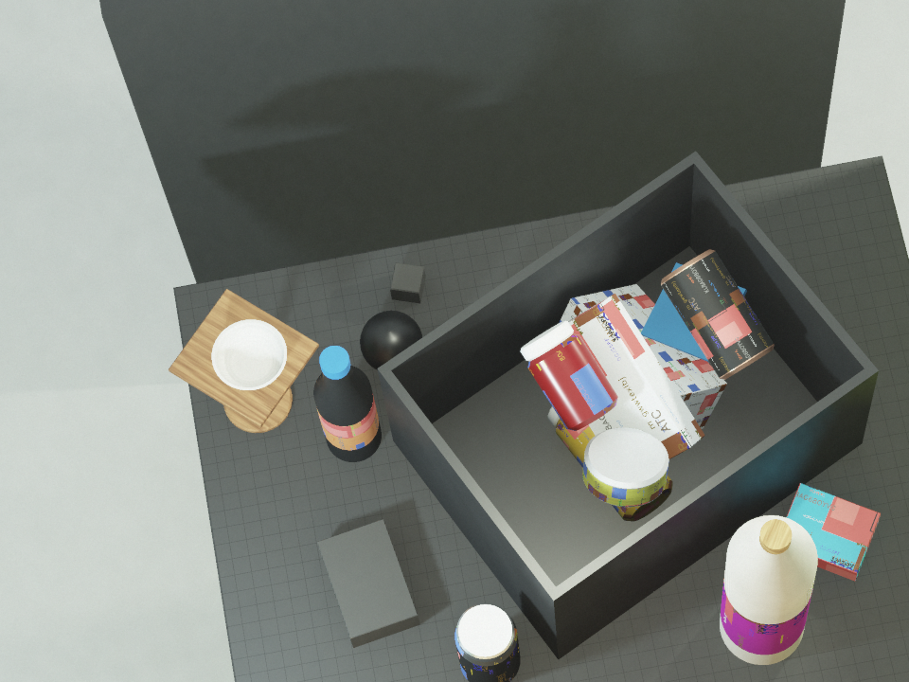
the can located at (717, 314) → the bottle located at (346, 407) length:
0.39 metres
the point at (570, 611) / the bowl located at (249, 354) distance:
0.43 metres
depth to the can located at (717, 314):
3.02 metres
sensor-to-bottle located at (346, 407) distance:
3.04 metres
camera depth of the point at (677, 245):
3.22 metres
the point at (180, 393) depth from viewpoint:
4.13 metres
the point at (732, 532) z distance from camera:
3.11 metres
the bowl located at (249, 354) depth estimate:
3.08 metres
